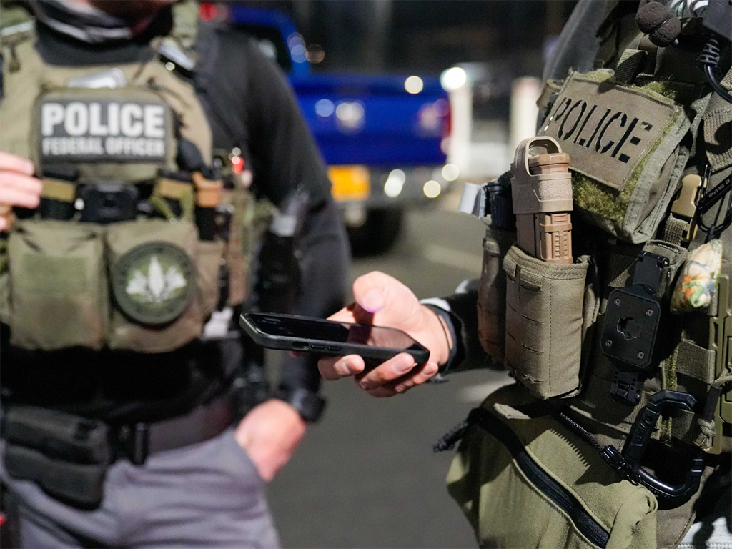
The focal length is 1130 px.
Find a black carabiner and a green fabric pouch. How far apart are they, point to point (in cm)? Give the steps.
Black carabiner: at (643, 439), depth: about 85.7 cm
Green fabric pouch: at (545, 324), depth: about 89.4 cm
Difference across the image: about 11.0 cm
Depth difference = 89.4 - 85.7 = 3.7 cm
Total distance = sqrt(difference across the image^2 + depth difference^2) = sqrt(11.0^2 + 3.7^2) = 11.6 cm
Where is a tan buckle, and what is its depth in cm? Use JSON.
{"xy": [688, 204], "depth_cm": 83.9}
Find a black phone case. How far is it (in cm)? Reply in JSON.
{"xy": [329, 346], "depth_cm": 92.3}
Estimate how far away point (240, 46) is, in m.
1.31
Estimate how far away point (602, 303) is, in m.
0.90
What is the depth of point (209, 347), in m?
1.27
